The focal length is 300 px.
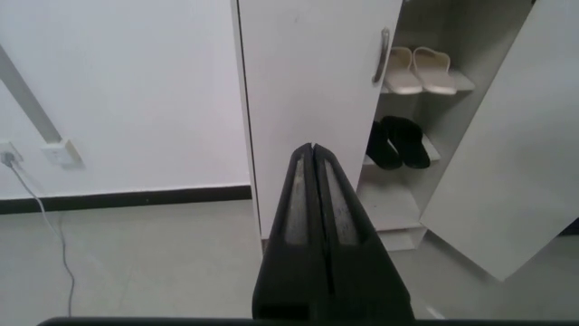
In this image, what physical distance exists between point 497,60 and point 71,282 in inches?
54.77

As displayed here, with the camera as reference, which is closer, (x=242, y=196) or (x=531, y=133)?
(x=531, y=133)

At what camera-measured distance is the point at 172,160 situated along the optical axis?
1069mm

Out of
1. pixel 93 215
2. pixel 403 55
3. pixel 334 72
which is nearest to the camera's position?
pixel 334 72

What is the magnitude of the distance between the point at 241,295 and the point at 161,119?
628 millimetres

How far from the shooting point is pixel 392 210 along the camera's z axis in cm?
102.3

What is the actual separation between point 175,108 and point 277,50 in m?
0.532

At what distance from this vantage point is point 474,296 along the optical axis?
0.987 meters

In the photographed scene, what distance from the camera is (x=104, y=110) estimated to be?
910mm

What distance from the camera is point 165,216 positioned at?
117.1 centimetres

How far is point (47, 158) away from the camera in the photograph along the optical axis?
99.2 cm

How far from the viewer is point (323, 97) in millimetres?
588

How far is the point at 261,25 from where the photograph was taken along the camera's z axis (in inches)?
18.87

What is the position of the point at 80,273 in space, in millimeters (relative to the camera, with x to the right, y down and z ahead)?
(-718, 369, 1020)

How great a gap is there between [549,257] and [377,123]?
85.9cm

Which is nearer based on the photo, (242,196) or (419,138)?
(419,138)

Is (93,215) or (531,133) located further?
(93,215)

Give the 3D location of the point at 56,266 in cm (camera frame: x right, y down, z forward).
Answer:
(-81.5, 35.2, 103.5)

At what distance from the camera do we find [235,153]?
107.2cm

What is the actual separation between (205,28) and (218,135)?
1.144ft

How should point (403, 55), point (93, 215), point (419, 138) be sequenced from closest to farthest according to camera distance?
point (403, 55)
point (419, 138)
point (93, 215)

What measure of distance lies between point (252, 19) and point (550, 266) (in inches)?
51.79

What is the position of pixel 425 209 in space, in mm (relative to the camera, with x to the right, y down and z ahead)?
(434, 135, 931)
